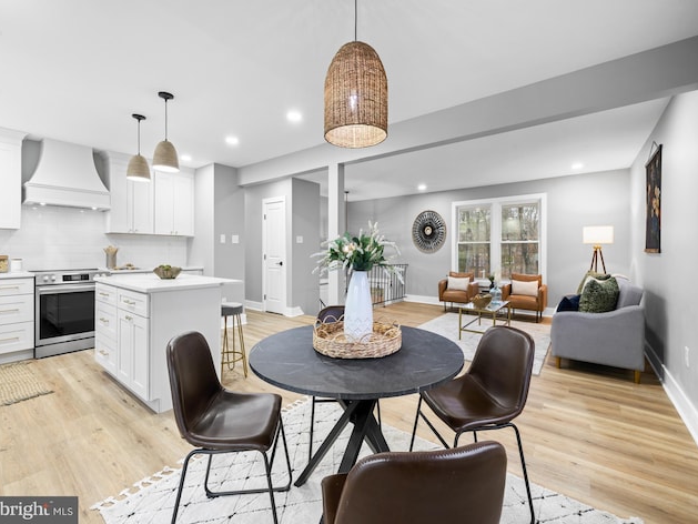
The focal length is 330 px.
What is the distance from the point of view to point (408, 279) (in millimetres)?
8206

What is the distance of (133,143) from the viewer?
4359 mm

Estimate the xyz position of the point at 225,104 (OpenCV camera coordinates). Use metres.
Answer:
(-1.21, -1.54, 3.26)

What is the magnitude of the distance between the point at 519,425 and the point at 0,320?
4952 millimetres

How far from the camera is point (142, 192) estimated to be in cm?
490

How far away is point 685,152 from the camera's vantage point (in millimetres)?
2583

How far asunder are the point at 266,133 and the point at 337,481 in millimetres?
3860

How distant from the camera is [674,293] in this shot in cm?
282

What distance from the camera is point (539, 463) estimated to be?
1935 mm

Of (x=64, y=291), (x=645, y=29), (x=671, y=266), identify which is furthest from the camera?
(x=64, y=291)

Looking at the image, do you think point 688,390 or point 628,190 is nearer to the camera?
point 688,390

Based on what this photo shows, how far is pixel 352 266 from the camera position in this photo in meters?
1.54

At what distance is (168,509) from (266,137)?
12.3 ft

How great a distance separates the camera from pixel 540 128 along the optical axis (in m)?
3.76

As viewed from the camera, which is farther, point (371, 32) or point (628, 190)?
point (628, 190)

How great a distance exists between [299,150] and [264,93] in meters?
1.67

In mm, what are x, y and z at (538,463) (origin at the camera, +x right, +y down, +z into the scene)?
(1103, 1171, 1935)

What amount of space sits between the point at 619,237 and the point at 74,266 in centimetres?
837

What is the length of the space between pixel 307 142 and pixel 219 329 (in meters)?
2.69

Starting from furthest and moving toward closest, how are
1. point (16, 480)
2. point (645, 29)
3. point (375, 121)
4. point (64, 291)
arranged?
point (64, 291) > point (645, 29) > point (16, 480) > point (375, 121)

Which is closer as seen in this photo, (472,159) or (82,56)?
(82,56)

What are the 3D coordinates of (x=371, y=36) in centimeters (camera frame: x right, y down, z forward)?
(15, -149, 220)

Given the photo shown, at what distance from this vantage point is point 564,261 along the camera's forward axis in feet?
20.2
